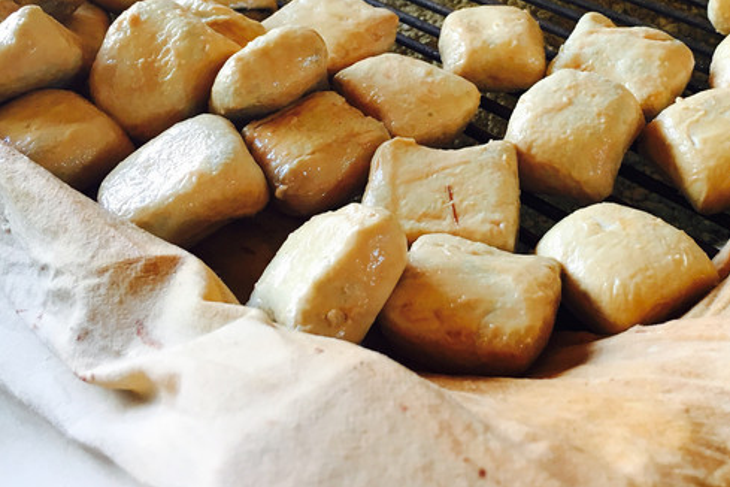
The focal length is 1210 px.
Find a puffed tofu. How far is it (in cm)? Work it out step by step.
Location: (624, 266)
Edges: (536, 248), (712, 284)
Size in pixels = sqrt((712 - 536)**2 + (284 - 248)**2) = 180 px
Real size ~ 4.4 cm
Depth = focal length * real size / size in pixels = 1210 * 4.4 / 180 = 29.6 cm
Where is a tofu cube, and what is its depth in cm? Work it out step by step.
Location: (470, 306)
Edges: (382, 309), (559, 304)
Size in pixels = sqrt((559 - 382)**2 + (309 - 304)**2) = 177 px
Real size ~ 4.1 cm
Depth = focal length * real size / size in pixels = 1210 * 4.1 / 177 = 28.0 cm
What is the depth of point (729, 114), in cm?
34.4
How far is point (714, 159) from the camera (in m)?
0.332
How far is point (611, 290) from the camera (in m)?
0.293
